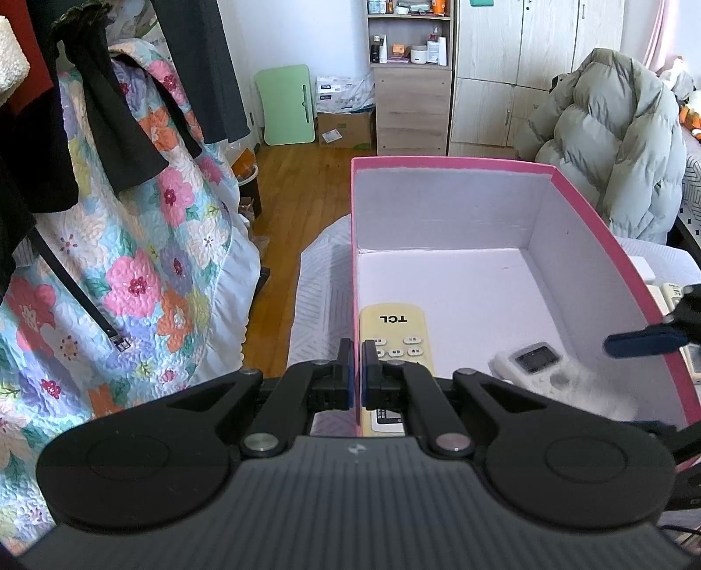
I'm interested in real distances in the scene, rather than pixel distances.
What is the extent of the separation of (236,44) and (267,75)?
0.333 m

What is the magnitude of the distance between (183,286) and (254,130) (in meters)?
1.745

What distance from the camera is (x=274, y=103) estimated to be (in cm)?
208.7

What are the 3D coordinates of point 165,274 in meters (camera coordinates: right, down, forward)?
(-0.496, 0.004, 0.757)

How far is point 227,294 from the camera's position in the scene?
3.359ft

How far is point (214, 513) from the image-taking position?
39 mm

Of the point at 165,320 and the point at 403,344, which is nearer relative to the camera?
the point at 403,344

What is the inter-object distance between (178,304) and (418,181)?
717 mm

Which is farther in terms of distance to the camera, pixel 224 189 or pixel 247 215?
pixel 247 215

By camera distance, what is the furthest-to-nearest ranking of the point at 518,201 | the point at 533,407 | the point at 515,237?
the point at 515,237
the point at 518,201
the point at 533,407

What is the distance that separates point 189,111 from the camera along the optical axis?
741mm

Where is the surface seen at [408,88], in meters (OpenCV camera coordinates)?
(0.316, -1.076, 1.686)

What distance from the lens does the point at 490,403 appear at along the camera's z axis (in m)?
0.071

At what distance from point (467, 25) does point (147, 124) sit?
165.1 cm

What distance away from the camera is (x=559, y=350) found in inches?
10.02

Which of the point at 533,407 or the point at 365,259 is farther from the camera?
the point at 365,259

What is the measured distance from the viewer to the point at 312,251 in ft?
1.188

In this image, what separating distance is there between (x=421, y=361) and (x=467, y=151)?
2.024m

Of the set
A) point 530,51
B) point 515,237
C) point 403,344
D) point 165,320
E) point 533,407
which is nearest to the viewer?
point 533,407

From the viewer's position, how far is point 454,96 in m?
1.675

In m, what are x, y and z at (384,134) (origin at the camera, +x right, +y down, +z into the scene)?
(0.185, -0.869, 1.933)

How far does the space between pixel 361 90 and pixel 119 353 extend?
193.2cm

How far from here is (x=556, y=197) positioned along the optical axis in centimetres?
27.2
